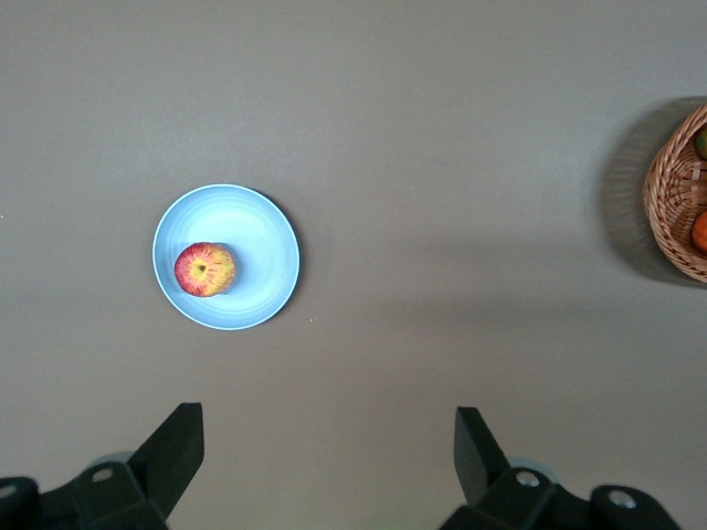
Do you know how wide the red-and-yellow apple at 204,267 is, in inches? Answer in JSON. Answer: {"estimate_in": 3}
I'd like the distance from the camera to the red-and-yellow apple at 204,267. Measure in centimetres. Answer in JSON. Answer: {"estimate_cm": 54}
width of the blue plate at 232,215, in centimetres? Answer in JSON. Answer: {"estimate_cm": 20}
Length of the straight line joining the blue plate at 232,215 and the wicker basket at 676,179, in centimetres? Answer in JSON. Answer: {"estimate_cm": 59}
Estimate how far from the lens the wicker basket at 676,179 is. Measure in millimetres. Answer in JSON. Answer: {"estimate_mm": 551}
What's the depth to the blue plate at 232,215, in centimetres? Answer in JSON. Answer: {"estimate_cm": 58}
